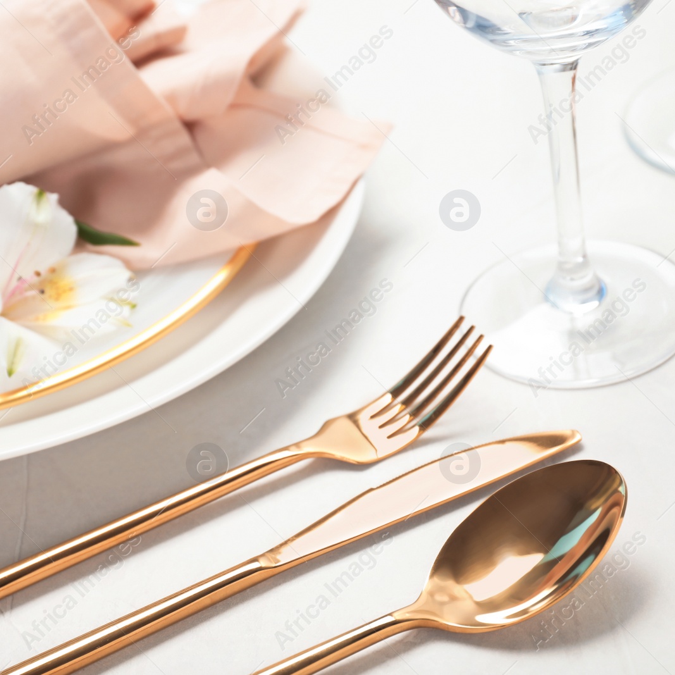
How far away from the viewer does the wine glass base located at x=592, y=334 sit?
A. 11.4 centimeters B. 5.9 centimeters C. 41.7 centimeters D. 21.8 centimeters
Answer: C
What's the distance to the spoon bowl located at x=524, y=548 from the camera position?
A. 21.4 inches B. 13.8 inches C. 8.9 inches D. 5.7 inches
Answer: B
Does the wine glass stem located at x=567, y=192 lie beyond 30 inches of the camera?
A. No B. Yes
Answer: A
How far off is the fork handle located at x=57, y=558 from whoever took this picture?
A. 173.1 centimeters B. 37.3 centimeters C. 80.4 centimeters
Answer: B
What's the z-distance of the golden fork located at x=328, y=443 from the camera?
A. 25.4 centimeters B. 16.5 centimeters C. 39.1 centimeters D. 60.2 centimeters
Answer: C
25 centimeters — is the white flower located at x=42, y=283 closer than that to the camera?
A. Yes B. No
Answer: B
